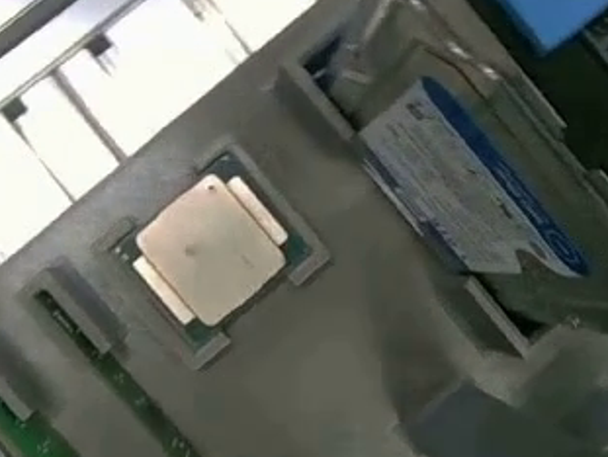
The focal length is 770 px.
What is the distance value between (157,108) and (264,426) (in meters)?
0.126

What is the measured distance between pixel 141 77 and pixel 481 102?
0.541 ft

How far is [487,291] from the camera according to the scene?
0.260m

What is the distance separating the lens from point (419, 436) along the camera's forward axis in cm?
27.8

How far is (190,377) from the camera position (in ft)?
0.920

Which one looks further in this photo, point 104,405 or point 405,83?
point 104,405

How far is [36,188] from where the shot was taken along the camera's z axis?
28.5 cm

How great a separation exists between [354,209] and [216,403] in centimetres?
8.8

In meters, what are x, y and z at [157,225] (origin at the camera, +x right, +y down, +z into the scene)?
(-0.051, -0.001, 0.268)

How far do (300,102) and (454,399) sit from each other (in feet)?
0.396

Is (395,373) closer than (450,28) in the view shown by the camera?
No

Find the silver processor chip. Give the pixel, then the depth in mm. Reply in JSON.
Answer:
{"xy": [208, 249], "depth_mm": 269}

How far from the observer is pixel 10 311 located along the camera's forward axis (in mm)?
276

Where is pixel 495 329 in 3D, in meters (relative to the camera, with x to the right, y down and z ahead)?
(0.064, 0.034, 0.260)

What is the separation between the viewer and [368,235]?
0.288 metres

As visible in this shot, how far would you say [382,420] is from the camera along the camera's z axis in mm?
287

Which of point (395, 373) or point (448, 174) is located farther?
point (395, 373)

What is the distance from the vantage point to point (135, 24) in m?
0.291
